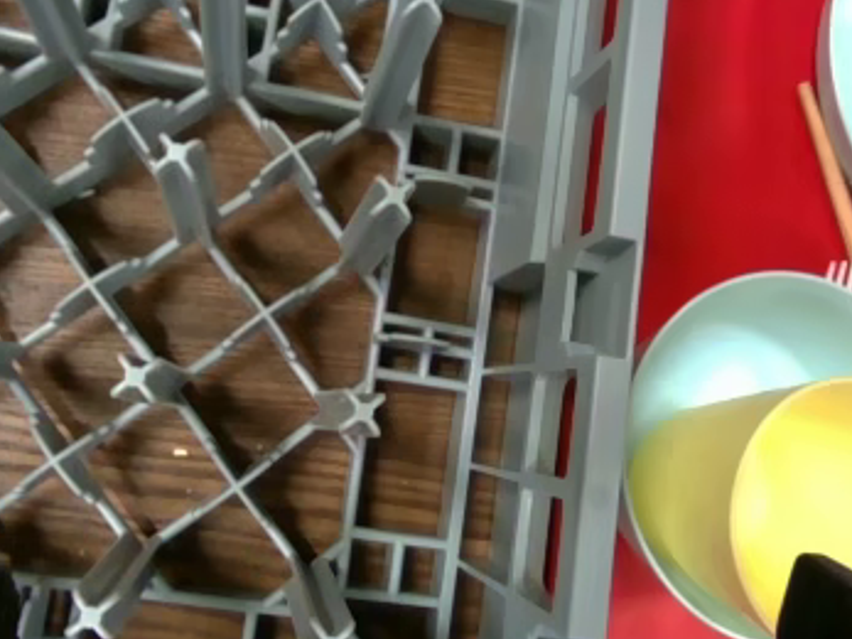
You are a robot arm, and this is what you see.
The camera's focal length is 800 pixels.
Prompt: How much left-right adjustment before the fingers are lined up with the yellow cup at <821, 468>? I need it in inches. A rough figure will do. Digits only. Count left as positive.
Response: -5

Prompt: Along the approach direction, how far must the gripper still advance to reach the yellow cup at <821, 468>? I need it in inches. A rough figure will do. Digits only.
Response: 5

